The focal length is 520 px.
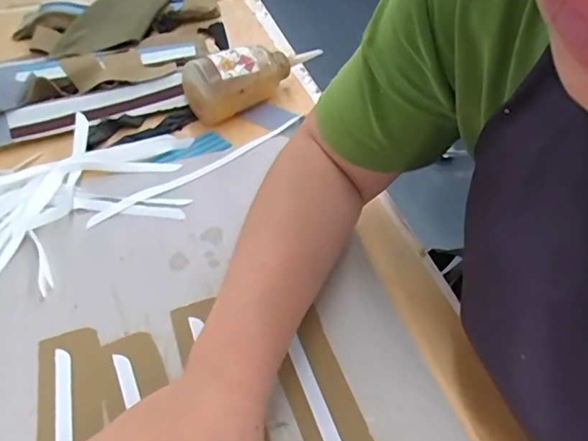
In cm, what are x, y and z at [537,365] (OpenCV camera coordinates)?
(11.8, 7.0, 25.2)

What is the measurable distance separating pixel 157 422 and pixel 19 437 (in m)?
0.12

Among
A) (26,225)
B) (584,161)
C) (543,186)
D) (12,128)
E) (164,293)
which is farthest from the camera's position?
(12,128)

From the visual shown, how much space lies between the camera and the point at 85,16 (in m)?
0.70

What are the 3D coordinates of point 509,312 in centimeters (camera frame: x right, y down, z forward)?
(11.1, 4.8, 27.0)

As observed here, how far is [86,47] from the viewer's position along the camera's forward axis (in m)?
0.65

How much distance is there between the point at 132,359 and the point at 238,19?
539 mm

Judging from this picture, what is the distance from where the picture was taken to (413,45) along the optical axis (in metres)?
0.28

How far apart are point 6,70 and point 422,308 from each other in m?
0.54

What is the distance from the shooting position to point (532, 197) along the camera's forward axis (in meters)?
0.24

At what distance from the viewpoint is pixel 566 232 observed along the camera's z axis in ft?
0.75

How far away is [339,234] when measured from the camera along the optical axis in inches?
14.13

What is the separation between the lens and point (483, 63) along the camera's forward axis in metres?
0.26

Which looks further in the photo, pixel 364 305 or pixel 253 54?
pixel 253 54

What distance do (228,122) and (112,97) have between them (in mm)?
133

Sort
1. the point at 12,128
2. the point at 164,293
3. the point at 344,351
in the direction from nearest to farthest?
the point at 344,351 < the point at 164,293 < the point at 12,128

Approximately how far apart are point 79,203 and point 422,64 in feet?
1.06

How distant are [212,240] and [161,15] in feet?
1.38

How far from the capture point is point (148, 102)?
0.57 metres

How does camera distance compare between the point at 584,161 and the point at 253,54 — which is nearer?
the point at 584,161

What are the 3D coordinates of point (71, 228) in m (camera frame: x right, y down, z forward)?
(-0.189, 0.006, 0.441)

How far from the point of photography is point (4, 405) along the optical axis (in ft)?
1.10

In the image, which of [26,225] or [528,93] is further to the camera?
[26,225]
